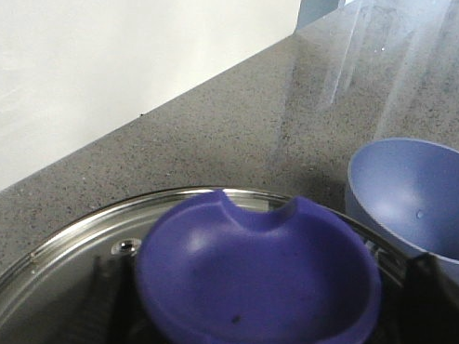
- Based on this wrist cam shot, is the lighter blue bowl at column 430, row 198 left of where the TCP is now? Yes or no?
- No
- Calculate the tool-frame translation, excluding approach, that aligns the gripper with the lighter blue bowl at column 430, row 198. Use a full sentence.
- To line the gripper up with the lighter blue bowl at column 430, row 198 in its own frame, it should move 6.0 inches right and 4.4 inches down.
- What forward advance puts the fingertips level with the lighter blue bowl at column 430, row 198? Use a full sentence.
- The forward offset of the lighter blue bowl at column 430, row 198 from the gripper's fingertips along the tool axis is 11.4 inches.
